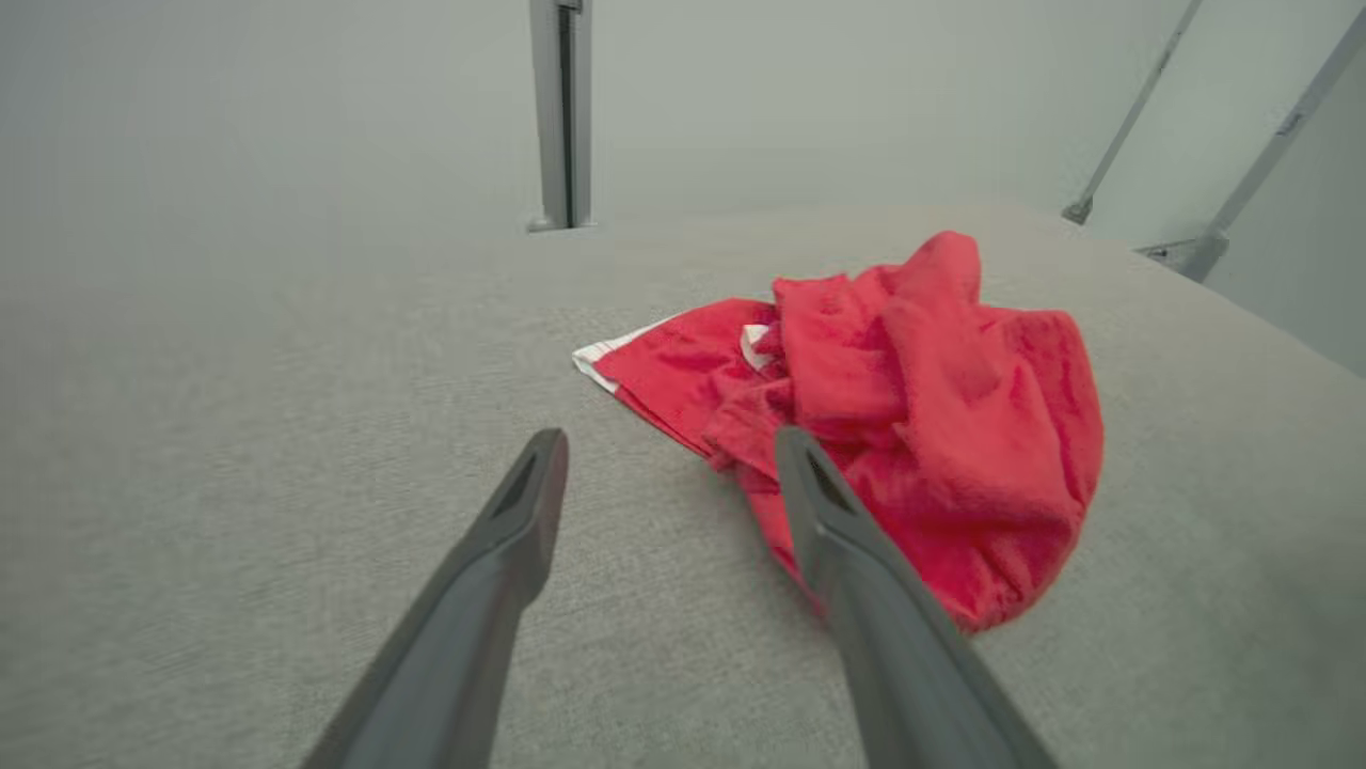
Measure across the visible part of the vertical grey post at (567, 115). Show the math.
True span ≈ 6.2 cm
Edge pixels: (537, 115), (590, 116)
Apparent span = √((590 − 537)² + (116 − 115)²) = 53 px
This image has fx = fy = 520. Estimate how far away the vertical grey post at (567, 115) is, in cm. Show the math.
Depth = focal length × true span / apparent span = 520 × 6.2 / 53 = 60.8 cm
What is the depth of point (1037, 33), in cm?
74.8
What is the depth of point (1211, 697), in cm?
18.4
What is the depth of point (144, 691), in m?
0.143
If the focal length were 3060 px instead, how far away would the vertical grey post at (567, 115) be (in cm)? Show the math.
Depth = focal length × true span / apparent span = 3060 × 6.2 / 53 = 358.0 cm
